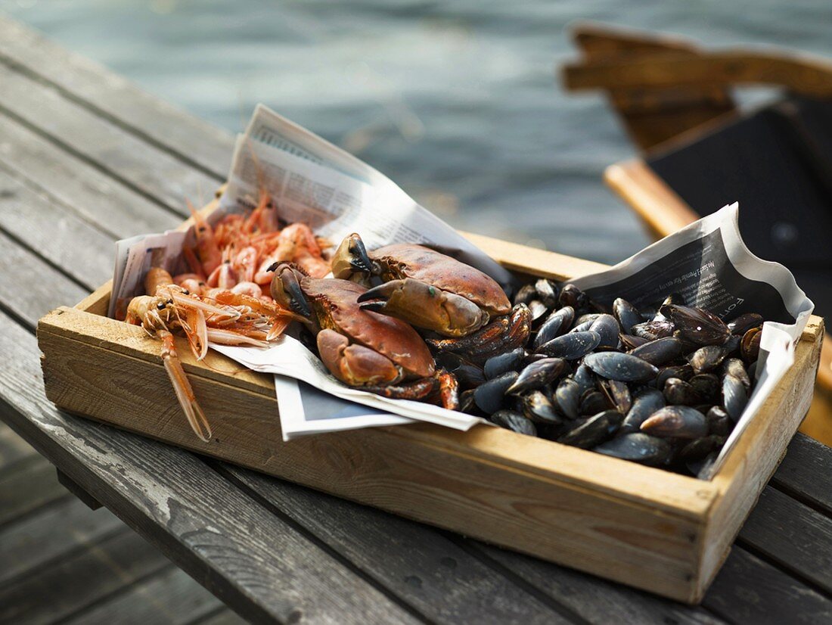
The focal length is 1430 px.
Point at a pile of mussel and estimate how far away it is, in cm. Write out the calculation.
Location: (619, 376)
Opposite edges: (437, 359), (751, 384)
Apparent span = √((751 - 437)² + (384 - 359)²) = 315 px
True span ≈ 24.2 cm
Distance from the camera = focal length × true span / apparent span = 1430 × 24.2 / 315 = 109.9 cm
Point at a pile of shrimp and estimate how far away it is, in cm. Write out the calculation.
Location: (248, 251)
Opposite edges: (173, 278), (324, 240)
Apparent span = √((324 - 173)² + (278 - 240)²) = 156 px
True span ≈ 14.3 cm
Distance from the camera = focal length × true span / apparent span = 1430 × 14.3 / 156 = 131.1 cm
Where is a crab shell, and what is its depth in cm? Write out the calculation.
Location: (442, 275)
Opposite edges: (376, 250), (510, 305)
Apparent span = √((510 - 376)² + (305 - 250)²) = 145 px
True span ≈ 11.8 cm
Distance from the camera = focal length × true span / apparent span = 1430 × 11.8 / 145 = 116.4 cm
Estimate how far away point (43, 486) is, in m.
1.73
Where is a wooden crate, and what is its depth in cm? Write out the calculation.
Location: (445, 463)
Opposite edges: (43, 375), (748, 509)
Apparent span = √((748 - 43)² + (509 - 375)²) = 718 px
True span ≈ 53.5 cm
Distance from the camera = focal length × true span / apparent span = 1430 × 53.5 / 718 = 106.6 cm
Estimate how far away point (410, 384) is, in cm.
109.7
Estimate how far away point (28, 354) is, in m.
1.30
